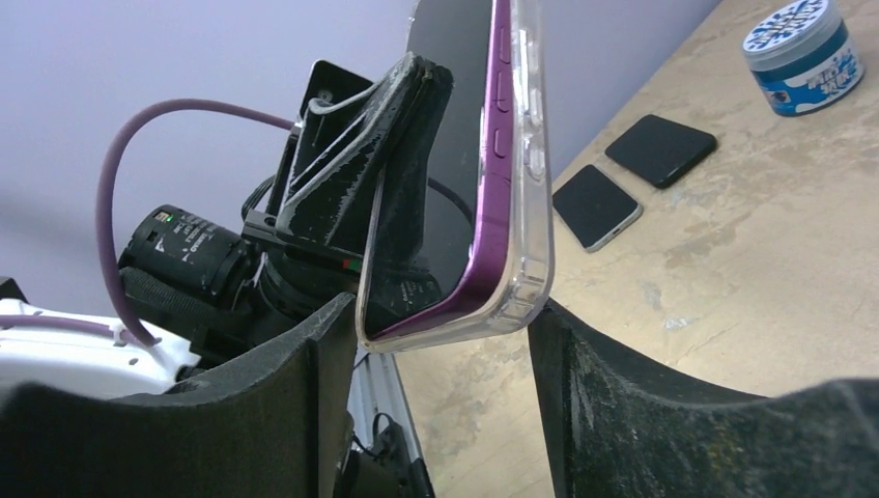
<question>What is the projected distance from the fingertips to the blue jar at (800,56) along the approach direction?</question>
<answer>approx. 254 millimetres</answer>
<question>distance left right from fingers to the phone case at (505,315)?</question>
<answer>13 millimetres right</answer>
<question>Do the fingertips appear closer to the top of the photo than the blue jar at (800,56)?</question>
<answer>no</answer>
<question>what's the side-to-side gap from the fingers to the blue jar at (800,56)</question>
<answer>275 millimetres right</answer>
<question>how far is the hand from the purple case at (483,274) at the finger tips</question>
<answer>approx. 68 millimetres</answer>
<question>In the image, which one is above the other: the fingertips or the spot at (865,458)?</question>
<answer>the fingertips</answer>
